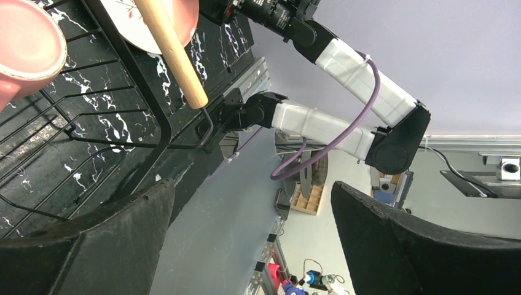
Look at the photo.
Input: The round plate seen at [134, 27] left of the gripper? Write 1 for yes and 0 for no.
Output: 1
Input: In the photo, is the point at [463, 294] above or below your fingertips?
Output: below
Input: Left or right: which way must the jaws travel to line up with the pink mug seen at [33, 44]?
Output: left
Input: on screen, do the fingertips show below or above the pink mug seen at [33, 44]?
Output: below
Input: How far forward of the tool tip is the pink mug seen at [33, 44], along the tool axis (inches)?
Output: 4
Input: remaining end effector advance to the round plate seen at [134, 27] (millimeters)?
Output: 289
